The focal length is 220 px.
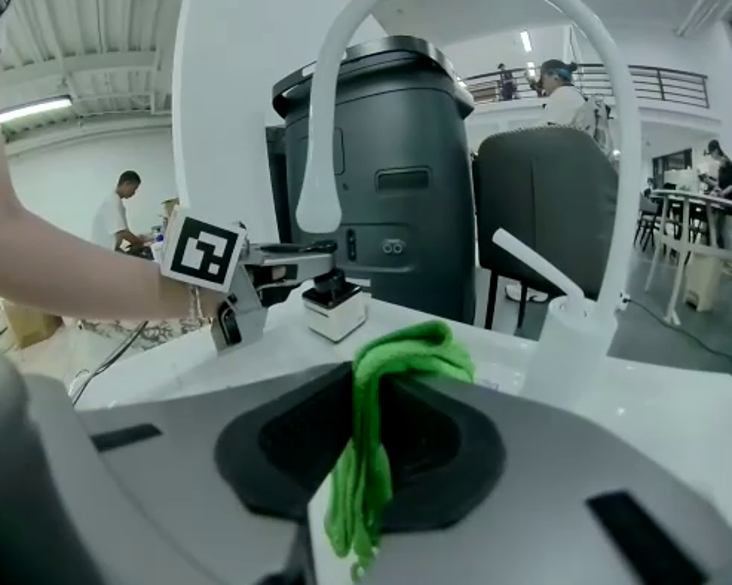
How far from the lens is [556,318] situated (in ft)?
0.457

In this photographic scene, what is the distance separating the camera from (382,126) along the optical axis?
0.419m

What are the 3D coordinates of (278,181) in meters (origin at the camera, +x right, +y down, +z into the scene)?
(-0.334, -0.408, 0.746)

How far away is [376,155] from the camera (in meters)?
0.451

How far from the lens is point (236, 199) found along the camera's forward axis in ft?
1.718

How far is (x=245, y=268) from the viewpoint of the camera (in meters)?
0.205

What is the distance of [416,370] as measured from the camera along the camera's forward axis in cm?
9.8

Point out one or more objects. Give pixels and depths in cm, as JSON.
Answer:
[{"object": "dispenser", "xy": [333, 306], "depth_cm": 29.5}]

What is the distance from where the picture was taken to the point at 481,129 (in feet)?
12.526

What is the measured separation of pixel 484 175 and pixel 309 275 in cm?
54.4

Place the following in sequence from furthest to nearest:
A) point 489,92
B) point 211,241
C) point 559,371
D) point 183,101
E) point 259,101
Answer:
point 489,92 → point 259,101 → point 183,101 → point 211,241 → point 559,371

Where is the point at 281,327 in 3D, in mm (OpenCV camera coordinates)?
(-138, 59, 359)

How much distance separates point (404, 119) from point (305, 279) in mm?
419

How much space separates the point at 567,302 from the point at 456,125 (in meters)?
0.487

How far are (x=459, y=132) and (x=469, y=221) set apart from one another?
223 mm

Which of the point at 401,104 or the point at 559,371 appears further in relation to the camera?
the point at 401,104

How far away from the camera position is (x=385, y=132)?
423 millimetres
